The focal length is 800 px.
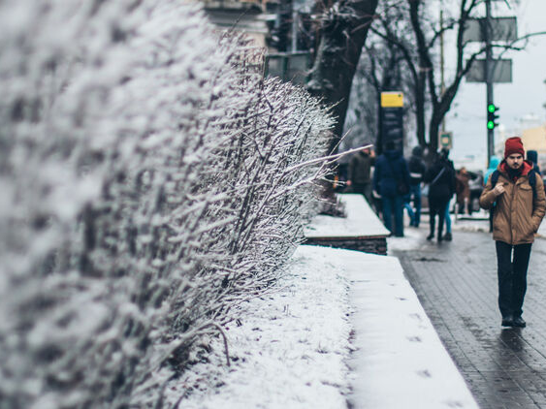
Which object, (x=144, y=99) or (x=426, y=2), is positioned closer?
(x=144, y=99)

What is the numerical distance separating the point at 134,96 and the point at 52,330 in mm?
618

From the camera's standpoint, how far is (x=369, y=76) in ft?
122

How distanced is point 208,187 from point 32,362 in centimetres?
248

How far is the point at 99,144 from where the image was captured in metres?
1.95

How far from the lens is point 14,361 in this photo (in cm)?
187

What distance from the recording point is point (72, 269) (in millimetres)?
2249

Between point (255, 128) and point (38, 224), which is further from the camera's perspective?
point (255, 128)

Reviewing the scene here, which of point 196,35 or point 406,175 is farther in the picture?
point 406,175

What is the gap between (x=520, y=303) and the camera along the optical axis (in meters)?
7.31

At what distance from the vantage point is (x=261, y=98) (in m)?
4.56

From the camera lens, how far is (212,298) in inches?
164

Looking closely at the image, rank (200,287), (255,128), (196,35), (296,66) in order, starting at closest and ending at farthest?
(196,35), (200,287), (255,128), (296,66)

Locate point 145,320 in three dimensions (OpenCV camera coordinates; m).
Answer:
(-0.40, 0.36, 2.53)

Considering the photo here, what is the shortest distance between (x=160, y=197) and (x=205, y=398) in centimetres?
114

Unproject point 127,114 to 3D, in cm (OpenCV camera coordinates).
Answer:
(-37, -23, 206)

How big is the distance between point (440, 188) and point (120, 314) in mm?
14174

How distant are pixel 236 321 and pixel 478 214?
1015 inches

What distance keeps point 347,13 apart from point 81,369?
459 inches

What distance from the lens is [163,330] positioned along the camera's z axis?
9.32ft

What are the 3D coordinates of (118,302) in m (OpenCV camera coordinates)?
(-0.44, 0.28, 2.30)

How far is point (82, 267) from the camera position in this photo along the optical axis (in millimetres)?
2230

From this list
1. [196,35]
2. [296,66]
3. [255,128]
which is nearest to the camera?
[196,35]
